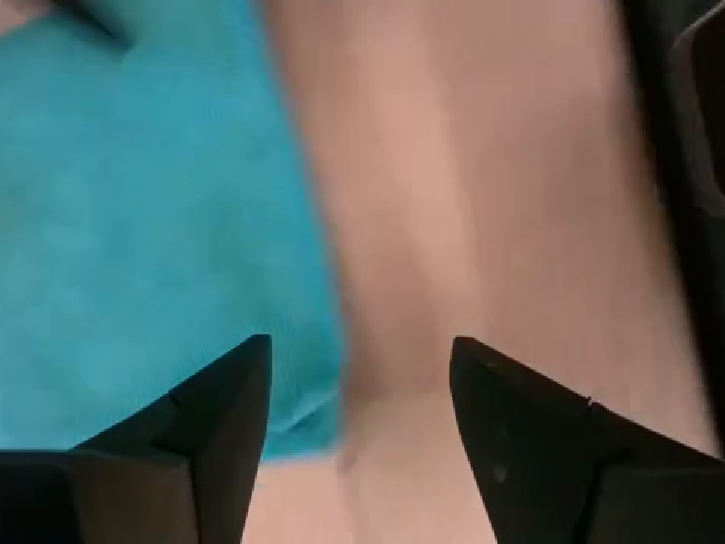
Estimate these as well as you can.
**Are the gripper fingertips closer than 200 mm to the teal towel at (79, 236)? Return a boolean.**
true

